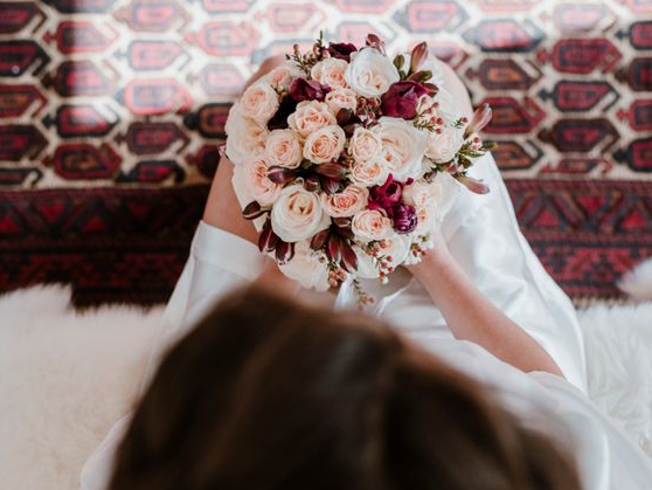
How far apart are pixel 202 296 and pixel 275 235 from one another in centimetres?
25

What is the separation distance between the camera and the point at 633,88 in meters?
1.59

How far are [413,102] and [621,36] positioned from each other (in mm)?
1009

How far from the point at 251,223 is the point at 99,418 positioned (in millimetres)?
404

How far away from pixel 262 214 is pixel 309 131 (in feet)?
0.47

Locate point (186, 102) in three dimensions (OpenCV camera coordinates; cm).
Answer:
(-32, -33, 156)

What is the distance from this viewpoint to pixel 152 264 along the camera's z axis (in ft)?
4.91

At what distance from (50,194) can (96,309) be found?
1.02 feet

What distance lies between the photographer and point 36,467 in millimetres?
1060

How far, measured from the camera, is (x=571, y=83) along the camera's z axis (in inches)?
62.7

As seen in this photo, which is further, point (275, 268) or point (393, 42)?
point (393, 42)

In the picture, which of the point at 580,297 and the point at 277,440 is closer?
the point at 277,440

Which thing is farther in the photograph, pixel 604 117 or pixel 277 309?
pixel 604 117

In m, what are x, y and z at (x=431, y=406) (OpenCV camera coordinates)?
(0.07, 0.10, 0.43)

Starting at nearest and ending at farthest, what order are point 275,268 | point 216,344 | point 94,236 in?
point 216,344, point 275,268, point 94,236

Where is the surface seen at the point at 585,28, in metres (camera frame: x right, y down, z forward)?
(0.61, -0.51, 1.60)

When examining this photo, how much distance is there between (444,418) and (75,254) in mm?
1251

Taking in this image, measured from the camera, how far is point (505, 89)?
1585 millimetres

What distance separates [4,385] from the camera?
112cm

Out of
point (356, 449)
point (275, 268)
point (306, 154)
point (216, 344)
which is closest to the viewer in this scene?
point (356, 449)

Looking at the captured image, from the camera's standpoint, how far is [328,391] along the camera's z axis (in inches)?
17.0

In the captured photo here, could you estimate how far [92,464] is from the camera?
799 millimetres

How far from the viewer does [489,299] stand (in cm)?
103
